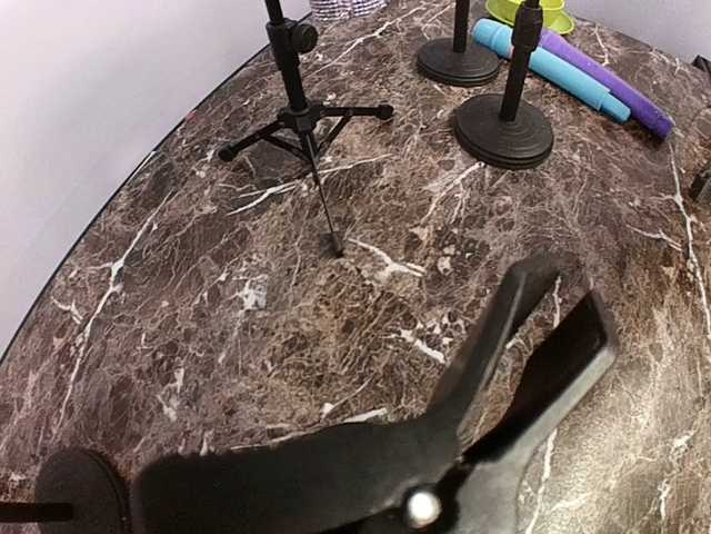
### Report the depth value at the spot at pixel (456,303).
Close to 28.4 centimeters.

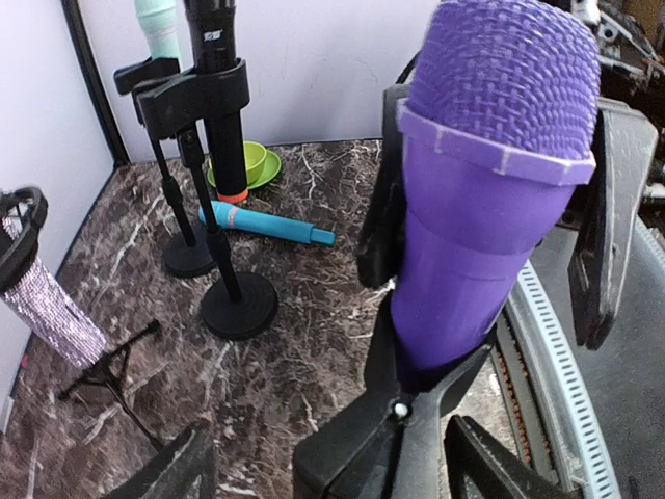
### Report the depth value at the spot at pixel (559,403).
Close to 35.5 centimeters.

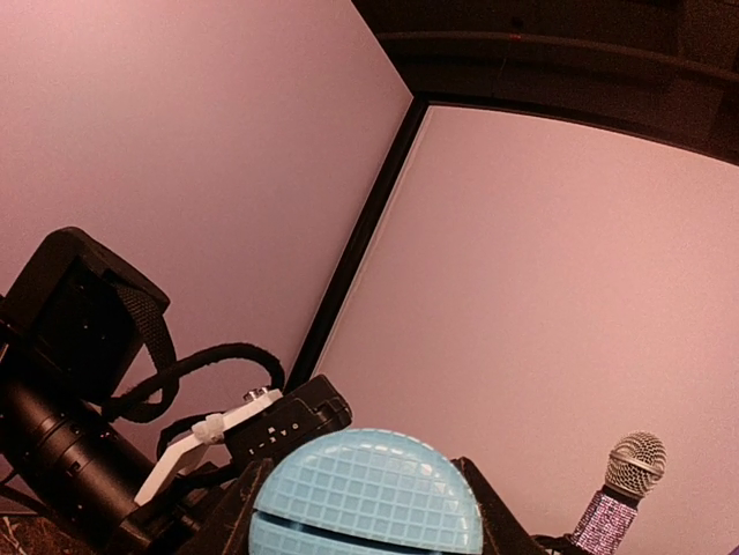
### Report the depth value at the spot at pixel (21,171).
Close to 30.6 centimeters.

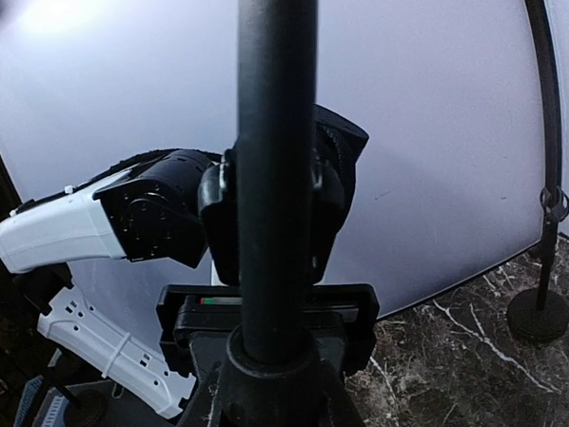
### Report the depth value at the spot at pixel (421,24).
Close to 42.3 centimeters.

